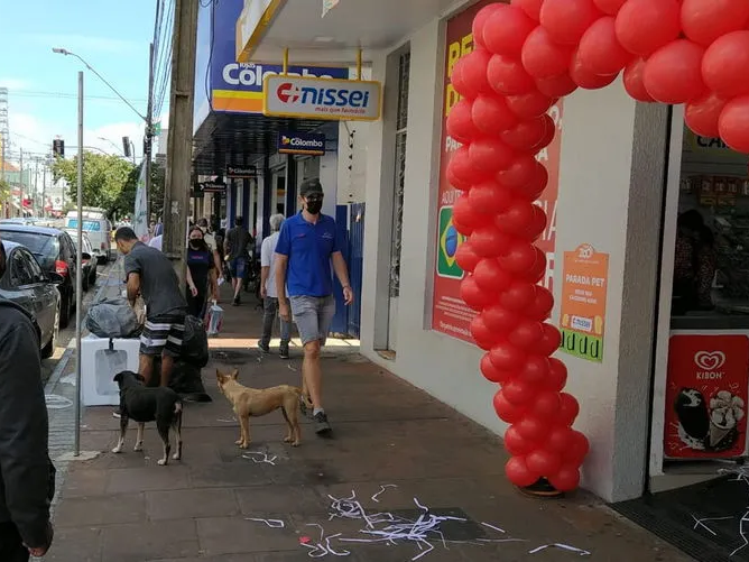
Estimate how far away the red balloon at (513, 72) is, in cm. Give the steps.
Opposite edges: (487, 80), (533, 80)
Actual size ≈ 20.7 cm
Apparent size = 533 - 487 = 46 px
Focal length ≈ 750 px
Depth = focal length · actual size / apparent size = 750 · 20.7 / 46 = 337.5 cm
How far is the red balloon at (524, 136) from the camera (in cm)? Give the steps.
Opposite edges: (508, 147), (553, 120)
Actual size ≈ 26.1 cm
Apparent size = √((553 - 508)² + (147 - 120)²) = 52 px
Depth = focal length · actual size / apparent size = 750 · 26.1 / 52 = 376.4 cm
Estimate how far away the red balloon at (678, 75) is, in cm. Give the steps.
Opposite edges: (678, 39), (678, 104)
Actual size ≈ 20.4 cm
Apparent size = 104 - 39 = 65 px
Depth = focal length · actual size / apparent size = 750 · 20.4 / 65 = 235.4 cm
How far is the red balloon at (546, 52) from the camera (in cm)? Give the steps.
Opposite edges: (526, 39), (565, 72)
Actual size ≈ 21.1 cm
Apparent size = √((565 - 526)² + (72 - 39)²) = 51 px
Depth = focal length · actual size / apparent size = 750 · 21.1 / 51 = 310.3 cm
